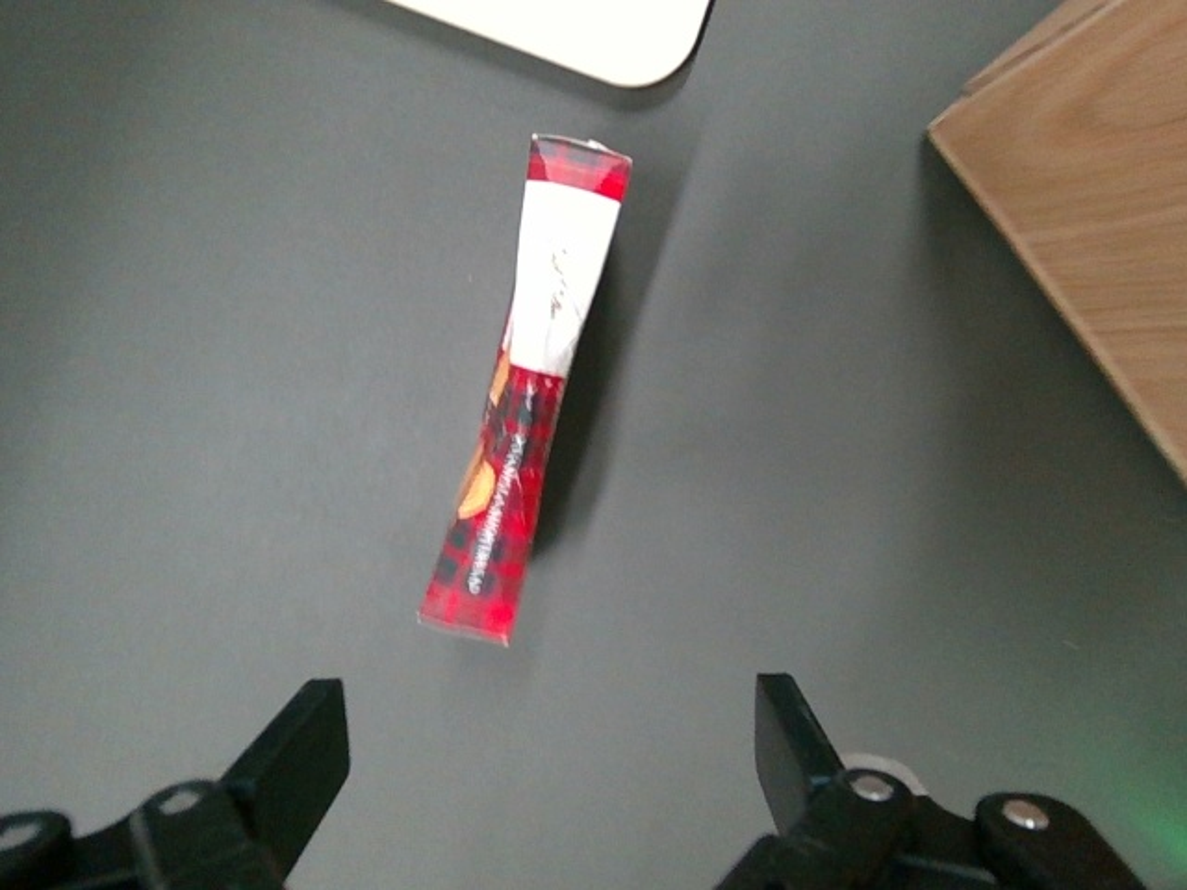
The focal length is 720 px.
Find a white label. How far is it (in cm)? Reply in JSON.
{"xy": [564, 279], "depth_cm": 28.1}
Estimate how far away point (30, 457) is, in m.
0.396
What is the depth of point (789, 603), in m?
0.420
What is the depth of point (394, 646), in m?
0.419
